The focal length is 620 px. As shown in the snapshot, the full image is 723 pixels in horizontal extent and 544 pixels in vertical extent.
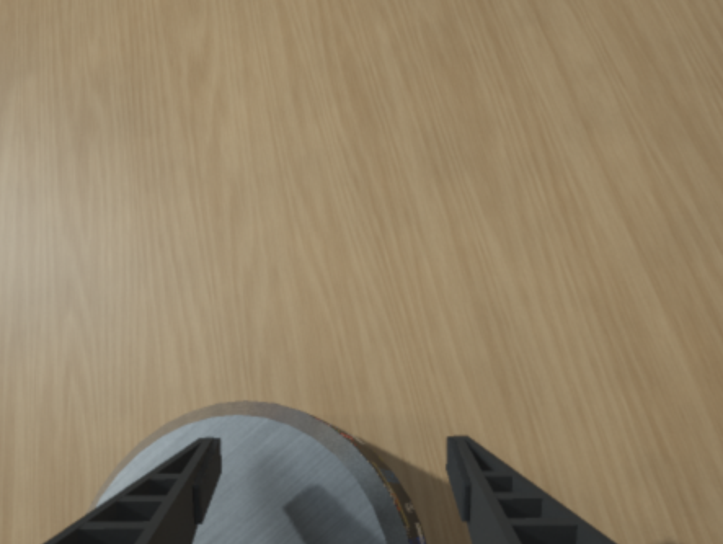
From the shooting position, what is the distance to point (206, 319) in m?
0.200

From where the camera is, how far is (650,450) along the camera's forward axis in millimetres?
159

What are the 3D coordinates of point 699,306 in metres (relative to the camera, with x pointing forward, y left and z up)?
(0.168, -0.090, -0.009)

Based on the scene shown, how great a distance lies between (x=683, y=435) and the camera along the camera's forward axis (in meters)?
0.159

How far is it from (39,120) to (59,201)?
0.042 m

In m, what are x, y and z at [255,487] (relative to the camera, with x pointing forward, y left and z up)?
(0.143, 0.024, -0.049)

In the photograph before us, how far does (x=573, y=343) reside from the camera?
172 mm

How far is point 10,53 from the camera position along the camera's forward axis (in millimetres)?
265

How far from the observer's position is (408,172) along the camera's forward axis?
0.661 feet

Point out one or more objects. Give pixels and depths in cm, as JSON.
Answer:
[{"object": "can", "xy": [292, 535], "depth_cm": 13.8}]

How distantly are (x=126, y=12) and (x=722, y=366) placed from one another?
0.829ft

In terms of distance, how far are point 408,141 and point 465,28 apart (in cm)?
4.8

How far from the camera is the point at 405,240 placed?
19.4cm

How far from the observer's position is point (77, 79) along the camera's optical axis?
251mm

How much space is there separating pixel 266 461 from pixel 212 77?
15.2 centimetres
